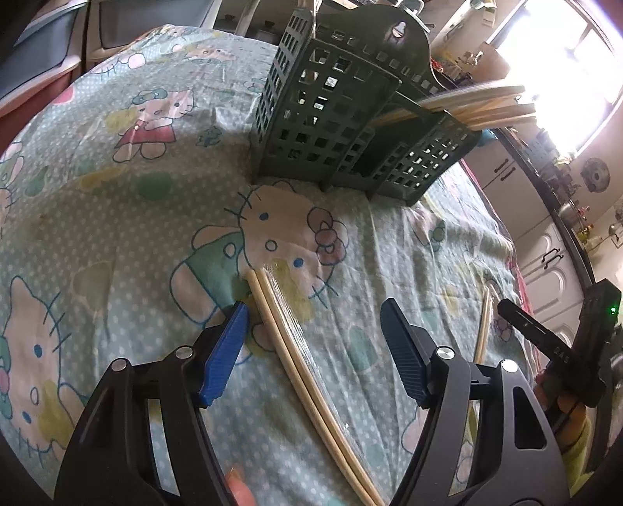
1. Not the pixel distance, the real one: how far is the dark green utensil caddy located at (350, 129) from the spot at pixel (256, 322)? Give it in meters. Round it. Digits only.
0.13
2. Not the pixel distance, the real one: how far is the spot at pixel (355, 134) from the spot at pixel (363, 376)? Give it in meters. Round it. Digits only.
0.15
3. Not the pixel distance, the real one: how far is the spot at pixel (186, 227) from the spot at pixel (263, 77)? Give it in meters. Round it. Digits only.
0.26
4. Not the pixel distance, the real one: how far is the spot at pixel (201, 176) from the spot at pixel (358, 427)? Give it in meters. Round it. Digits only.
0.18
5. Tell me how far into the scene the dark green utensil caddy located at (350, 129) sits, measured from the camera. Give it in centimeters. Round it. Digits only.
14
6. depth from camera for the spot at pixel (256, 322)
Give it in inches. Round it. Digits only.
5
